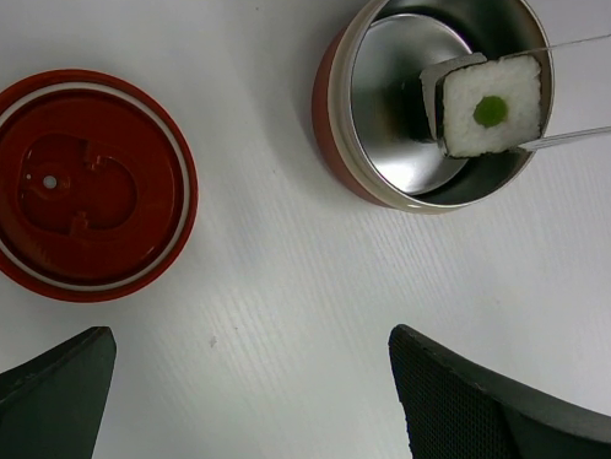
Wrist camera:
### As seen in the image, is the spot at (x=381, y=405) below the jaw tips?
Yes

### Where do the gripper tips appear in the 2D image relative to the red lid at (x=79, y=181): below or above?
Below

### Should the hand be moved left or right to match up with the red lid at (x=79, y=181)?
Left

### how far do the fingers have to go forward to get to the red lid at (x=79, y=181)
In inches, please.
4.7 inches

